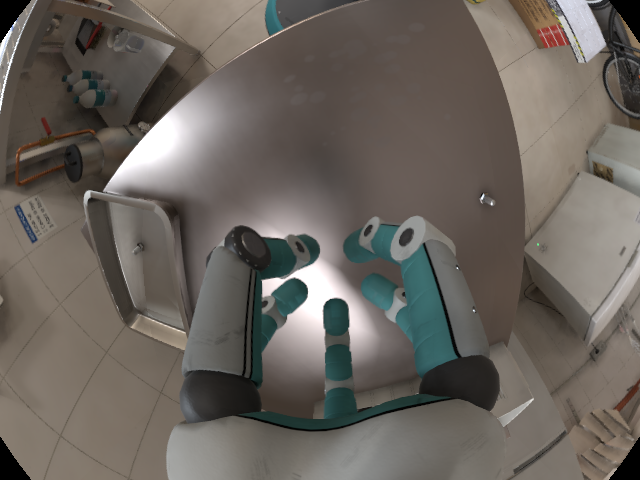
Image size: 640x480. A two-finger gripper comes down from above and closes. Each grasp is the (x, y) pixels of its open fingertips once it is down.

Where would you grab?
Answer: [[478, 218], [491, 175]]

